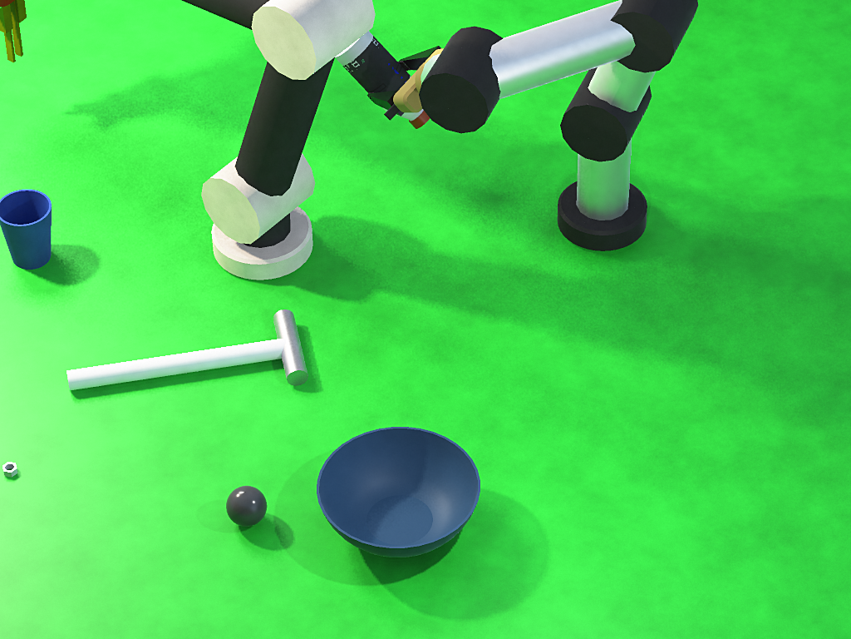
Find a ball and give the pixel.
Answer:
(246, 506)

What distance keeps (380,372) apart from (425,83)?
373 mm

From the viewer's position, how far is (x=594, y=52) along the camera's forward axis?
3122mm

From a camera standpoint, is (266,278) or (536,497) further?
(266,278)

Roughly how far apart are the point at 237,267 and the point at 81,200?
268 mm

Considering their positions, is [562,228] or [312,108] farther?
[562,228]

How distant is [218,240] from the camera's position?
3351 mm

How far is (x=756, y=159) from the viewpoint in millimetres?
3502

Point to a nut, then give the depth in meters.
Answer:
(10, 472), 3.101 meters

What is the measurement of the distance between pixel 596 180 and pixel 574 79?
1.140ft

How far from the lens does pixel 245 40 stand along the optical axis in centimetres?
370.8

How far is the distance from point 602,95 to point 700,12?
56.4cm

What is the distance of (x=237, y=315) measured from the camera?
3.301 meters

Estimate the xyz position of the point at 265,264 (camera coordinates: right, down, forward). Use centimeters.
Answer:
(-20.4, -7.1, 332.4)

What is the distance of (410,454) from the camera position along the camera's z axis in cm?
307.8

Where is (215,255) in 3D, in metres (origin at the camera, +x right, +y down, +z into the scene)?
(-0.271, -0.083, 3.365)

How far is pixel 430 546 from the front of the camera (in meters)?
2.947

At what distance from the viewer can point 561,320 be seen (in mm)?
3284

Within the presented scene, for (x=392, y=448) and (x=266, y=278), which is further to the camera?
(x=266, y=278)
